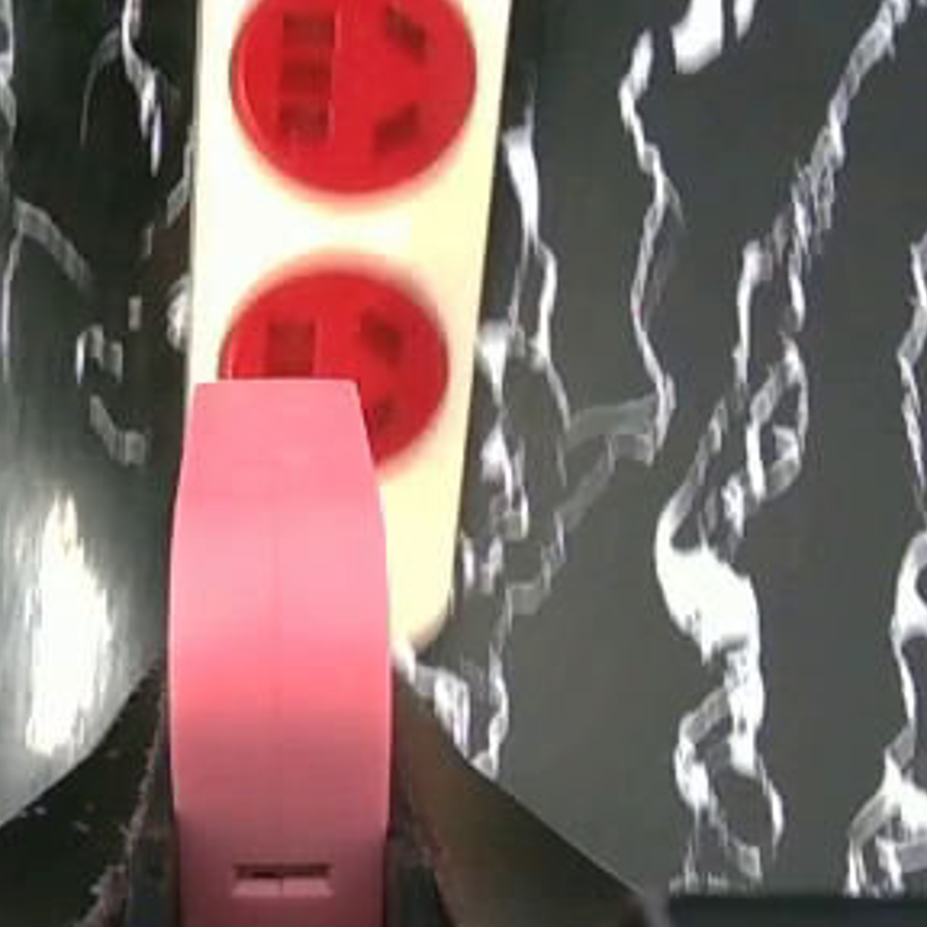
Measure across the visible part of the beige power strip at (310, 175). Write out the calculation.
True span ≈ 4.5 cm
Opposite edges: (196, 165), (490, 193)
Apparent span = √((490 − 196)² + (193 − 165)²) = 295 px
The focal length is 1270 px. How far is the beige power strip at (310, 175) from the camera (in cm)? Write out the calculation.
Depth = focal length × true span ÷ apparent span = 1270 × 4.5 ÷ 295 = 19.4 cm
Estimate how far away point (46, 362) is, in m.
0.225
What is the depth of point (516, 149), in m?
0.222
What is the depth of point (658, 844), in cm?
27.5
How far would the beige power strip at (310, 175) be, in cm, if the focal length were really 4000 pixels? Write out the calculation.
Depth = focal length × true span ÷ apparent span = 4000 × 4.5 ÷ 295 = 61.0 cm
